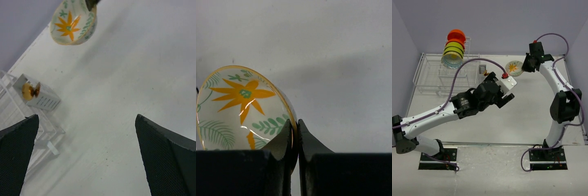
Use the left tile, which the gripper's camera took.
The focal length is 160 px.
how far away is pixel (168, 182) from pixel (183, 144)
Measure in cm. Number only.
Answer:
2.5
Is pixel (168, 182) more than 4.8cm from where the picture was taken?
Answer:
yes
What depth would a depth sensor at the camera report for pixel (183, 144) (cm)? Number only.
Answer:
7.8
